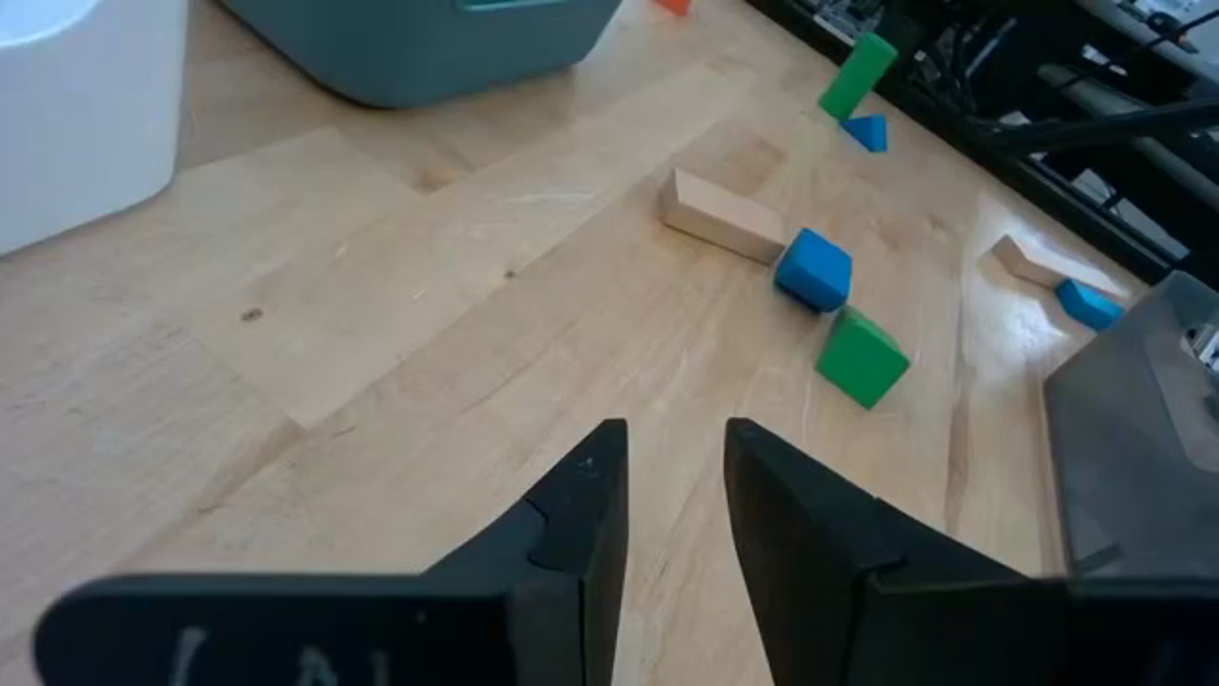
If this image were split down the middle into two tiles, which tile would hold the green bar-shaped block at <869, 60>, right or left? right
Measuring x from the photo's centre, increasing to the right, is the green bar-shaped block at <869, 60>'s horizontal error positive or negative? positive
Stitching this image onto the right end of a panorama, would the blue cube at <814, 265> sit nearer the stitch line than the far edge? no
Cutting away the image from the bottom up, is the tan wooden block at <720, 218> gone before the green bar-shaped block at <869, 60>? yes
